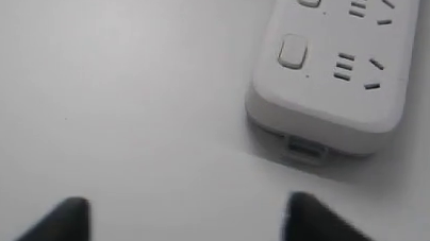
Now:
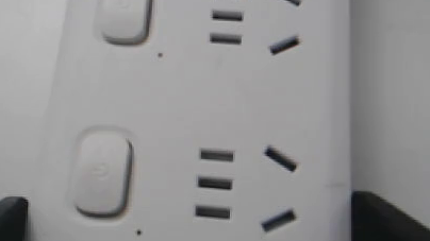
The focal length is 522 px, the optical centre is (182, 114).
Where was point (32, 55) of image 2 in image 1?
[230, 20]
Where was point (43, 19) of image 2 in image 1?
[238, 7]
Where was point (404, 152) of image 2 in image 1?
[414, 106]
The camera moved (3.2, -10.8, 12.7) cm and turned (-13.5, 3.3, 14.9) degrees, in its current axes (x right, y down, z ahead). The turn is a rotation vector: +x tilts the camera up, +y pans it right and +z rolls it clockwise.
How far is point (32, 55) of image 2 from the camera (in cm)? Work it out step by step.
Match in image 1: (230, 20)
Lens distortion: small
Corrected for the turn = (230, 20) rotated by (13.5, -3.3, -14.9) degrees = (158, -120)
Disparity in y = -120 - 55 = -175 px
Pixels from centre = -120 - 114 = -234 px
Depth = (focal length × move down - pixels from centre × move ahead) / disparity = (522 × (-10.8) - (-234) × 12.7) / (-175) = (-5637.6 - (-2971.8)) / (-175) = -2665.8 / (-175) = 15.2 cm
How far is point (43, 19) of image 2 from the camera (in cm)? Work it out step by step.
Match in image 1: (238, 7)
Lens distortion: small
Corrected for the turn = (238, 7) rotated by (13.5, -3.3, -14.9) degrees = (163, -136)
Disparity in y = -136 - 19 = -155 px
Pixels from centre = -136 - 114 = -250 px
Depth = (focal length × move down - pixels from centre × move ahead) / disparity = (522 × (-10.8) - (-250) × 12.7) / (-155) = (-5637.6 - (-3175)) / (-155) = -2462.6 / (-155) = 15.9 cm
